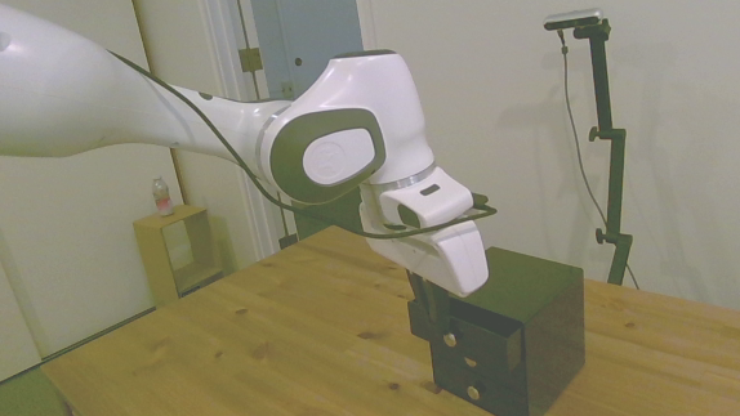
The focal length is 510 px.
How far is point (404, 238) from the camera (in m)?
0.574
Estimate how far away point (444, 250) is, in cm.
49.2
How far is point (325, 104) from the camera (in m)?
0.469
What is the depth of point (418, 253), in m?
0.553
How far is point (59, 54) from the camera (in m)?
0.353
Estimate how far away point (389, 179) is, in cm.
51.5
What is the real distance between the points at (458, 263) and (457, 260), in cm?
0.3
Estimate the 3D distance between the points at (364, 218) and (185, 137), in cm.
23.2
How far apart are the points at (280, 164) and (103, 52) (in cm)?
16.1
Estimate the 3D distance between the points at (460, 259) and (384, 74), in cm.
19.4
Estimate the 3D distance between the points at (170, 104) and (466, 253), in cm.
32.0
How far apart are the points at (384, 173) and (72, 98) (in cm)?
26.8
